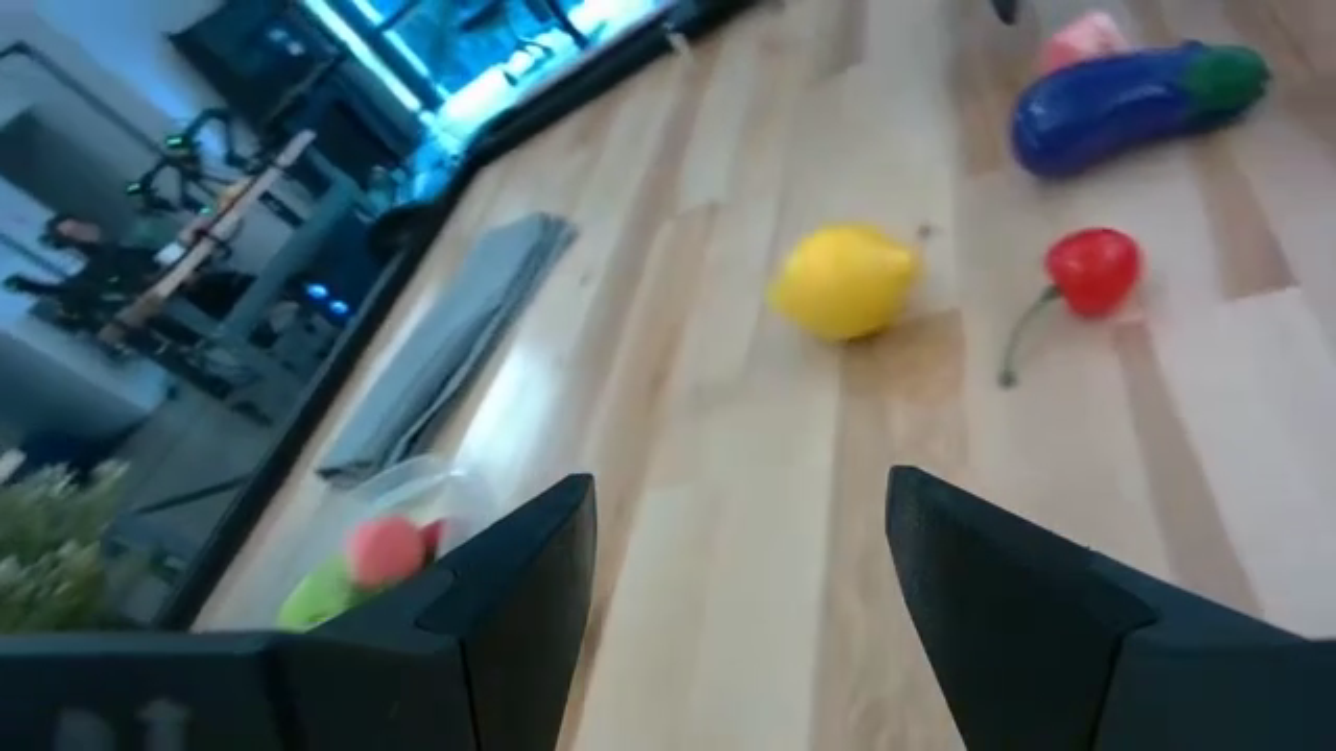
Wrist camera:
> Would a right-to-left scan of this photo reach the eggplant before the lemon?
Yes.
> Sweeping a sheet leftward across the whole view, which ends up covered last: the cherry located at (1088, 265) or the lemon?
The lemon.
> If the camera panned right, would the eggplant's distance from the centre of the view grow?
No.
